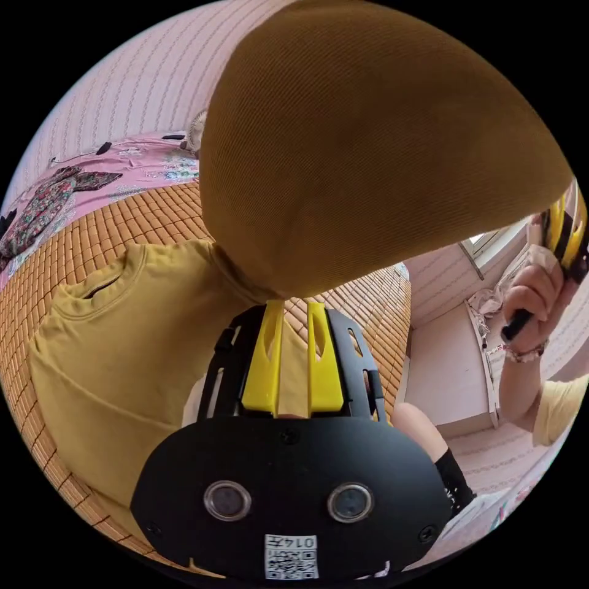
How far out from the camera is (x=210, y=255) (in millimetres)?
254

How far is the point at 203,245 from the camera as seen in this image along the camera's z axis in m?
0.26

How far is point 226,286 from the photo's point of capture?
0.24 metres

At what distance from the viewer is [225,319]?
0.721ft
